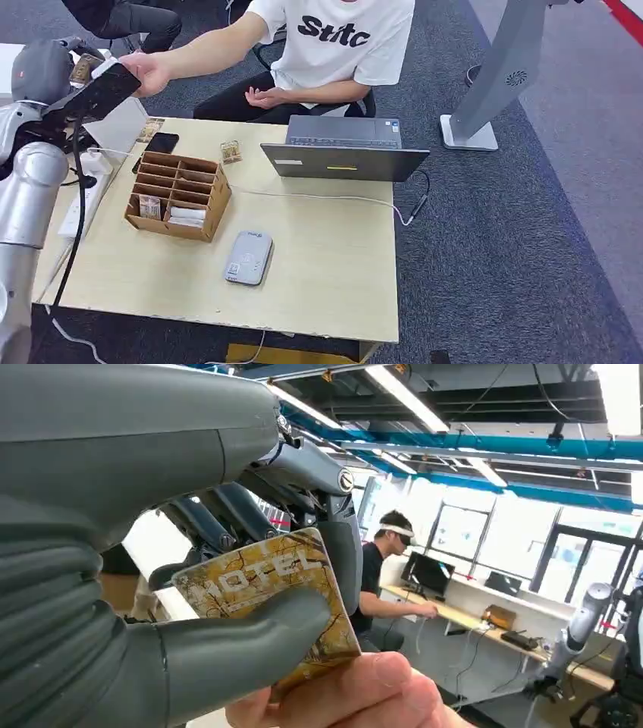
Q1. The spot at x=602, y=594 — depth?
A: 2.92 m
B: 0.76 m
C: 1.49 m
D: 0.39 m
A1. C: 1.49 m

